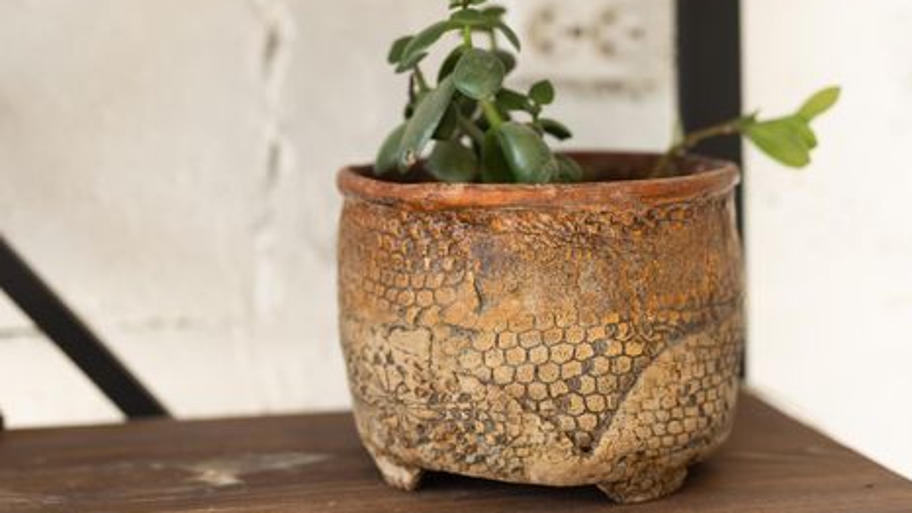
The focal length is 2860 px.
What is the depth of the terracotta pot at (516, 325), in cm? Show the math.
Endpoints: (337, 325), (743, 325)
True size ≈ 13.9 cm
Apparent size = 743 − 337 = 406 px
Distance = focal length × true size ÷ apparent size = 2860 × 13.9 ÷ 406 = 97.9 cm
